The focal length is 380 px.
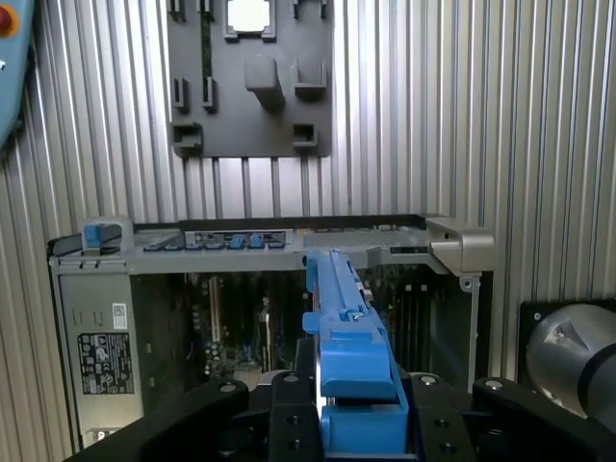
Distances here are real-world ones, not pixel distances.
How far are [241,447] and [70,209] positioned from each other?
0.504 metres

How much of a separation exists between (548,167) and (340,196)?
0.941 feet

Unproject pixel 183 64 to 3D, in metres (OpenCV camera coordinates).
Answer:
(-0.157, -0.219, 0.480)

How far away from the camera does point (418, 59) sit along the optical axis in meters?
0.500

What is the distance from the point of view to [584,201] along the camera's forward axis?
20.56 inches

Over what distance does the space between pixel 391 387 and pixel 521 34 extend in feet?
1.829

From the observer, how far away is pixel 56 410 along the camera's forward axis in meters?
0.570

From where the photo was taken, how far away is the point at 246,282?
51.0cm

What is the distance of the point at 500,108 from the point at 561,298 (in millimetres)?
287

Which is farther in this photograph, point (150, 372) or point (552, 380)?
point (552, 380)

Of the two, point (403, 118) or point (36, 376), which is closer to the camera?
point (403, 118)

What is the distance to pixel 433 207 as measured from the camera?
0.519 metres

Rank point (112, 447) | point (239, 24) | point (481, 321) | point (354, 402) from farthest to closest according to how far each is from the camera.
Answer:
point (239, 24) → point (481, 321) → point (354, 402) → point (112, 447)

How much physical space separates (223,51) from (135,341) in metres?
0.360

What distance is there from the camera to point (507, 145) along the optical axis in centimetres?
51.1

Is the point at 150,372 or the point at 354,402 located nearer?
the point at 354,402

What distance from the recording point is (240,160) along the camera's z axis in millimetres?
503

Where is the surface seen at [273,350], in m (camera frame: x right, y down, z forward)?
(-0.046, 0.156, 0.519)

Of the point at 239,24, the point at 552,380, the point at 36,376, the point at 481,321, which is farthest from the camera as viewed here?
the point at 36,376

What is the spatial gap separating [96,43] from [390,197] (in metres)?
0.430

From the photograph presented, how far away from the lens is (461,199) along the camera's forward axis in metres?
0.519

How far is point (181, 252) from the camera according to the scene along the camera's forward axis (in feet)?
1.200

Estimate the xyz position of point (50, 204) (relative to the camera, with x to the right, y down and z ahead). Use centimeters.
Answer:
(-34.3, -4.3, 50.4)
